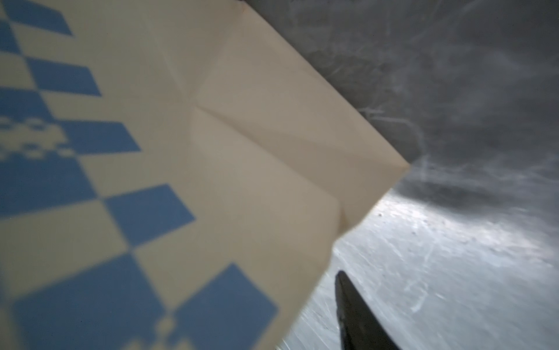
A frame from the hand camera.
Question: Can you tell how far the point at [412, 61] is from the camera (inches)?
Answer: 3.6 in.

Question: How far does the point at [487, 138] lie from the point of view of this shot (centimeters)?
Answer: 8.3 cm.

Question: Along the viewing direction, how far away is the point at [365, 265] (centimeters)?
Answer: 14.6 cm.

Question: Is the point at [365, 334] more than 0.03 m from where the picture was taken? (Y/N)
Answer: Y.

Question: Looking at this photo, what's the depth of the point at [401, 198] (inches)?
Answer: 4.5 in.

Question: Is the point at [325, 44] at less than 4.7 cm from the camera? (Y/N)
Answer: N.

